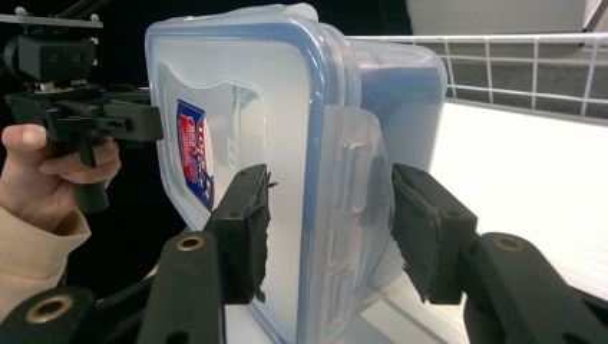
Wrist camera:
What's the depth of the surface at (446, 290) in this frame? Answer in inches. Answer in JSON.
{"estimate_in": 2.9}
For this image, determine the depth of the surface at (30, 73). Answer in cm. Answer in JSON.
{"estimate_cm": 23.5}
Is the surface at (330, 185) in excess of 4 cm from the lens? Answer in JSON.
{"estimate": true}
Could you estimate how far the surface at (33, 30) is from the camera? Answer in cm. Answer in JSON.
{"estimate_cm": 23.4}
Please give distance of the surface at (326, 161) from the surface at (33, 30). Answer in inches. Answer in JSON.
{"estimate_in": 10.9}
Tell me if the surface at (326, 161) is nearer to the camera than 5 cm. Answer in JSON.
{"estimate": false}
